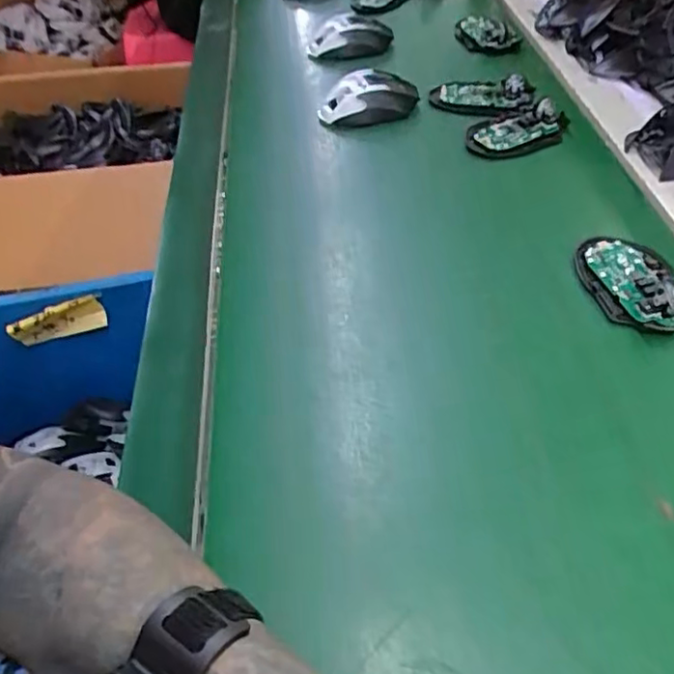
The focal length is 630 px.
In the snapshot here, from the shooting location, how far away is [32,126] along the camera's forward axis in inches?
45.33

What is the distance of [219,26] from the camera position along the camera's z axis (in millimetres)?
952

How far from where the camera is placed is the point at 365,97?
717 mm

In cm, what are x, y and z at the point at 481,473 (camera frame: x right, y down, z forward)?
(9.0, 8.5, 39.1)

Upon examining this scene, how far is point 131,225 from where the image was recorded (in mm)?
951

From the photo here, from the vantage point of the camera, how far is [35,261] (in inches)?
40.59

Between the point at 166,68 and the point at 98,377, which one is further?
the point at 166,68

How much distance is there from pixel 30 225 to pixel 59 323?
25.5cm

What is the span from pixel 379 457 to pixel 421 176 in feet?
1.25

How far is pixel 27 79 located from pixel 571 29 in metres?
0.95

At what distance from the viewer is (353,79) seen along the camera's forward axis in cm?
71.3

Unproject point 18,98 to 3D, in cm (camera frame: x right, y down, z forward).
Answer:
(-60.1, -45.2, 118.7)

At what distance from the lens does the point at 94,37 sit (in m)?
1.73

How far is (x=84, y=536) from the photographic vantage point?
29.7cm

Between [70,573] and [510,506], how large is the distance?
0.24m

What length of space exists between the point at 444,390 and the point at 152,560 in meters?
0.23

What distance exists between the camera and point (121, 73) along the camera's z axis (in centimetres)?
116.2

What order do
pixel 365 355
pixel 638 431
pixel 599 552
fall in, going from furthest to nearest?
pixel 365 355, pixel 638 431, pixel 599 552

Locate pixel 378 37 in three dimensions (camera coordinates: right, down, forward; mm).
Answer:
(56, -408, 855)

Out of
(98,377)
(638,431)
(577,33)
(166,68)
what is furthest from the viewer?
(166,68)

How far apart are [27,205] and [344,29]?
0.55 meters

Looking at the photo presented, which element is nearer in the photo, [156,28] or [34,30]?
[156,28]
